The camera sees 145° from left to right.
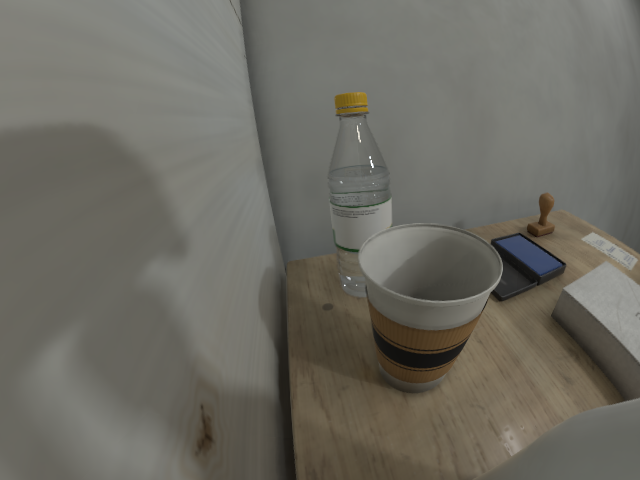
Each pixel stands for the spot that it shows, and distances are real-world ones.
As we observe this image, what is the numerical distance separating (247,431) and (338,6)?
0.497 meters

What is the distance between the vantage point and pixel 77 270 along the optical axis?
3.5cm

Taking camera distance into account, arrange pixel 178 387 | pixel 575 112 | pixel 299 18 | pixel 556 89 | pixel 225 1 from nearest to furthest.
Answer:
pixel 178 387
pixel 225 1
pixel 299 18
pixel 556 89
pixel 575 112

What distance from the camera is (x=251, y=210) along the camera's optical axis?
23.7cm

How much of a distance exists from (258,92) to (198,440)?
1.294 ft

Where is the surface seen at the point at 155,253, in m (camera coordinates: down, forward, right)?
(0.004, 0.068, -0.052)

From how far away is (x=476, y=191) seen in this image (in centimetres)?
43.7

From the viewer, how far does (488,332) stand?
0.656ft

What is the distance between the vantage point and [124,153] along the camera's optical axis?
2.13 inches

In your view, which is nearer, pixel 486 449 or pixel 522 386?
pixel 486 449

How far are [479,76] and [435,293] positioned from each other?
428 mm

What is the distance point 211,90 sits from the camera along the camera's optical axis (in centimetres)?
13.9

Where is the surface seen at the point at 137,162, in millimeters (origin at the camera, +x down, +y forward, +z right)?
(-24, 61, -56)

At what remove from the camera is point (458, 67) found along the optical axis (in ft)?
1.078

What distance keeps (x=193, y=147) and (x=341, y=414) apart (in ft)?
0.659

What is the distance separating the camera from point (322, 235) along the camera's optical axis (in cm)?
43.8

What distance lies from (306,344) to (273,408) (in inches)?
3.04

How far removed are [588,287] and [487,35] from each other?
1.537 ft

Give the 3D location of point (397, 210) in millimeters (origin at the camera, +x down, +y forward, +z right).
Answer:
(-53, 435, 138)

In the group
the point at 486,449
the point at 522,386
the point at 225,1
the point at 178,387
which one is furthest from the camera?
the point at 225,1

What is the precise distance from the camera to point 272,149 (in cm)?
36.6

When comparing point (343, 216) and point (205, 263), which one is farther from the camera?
point (343, 216)
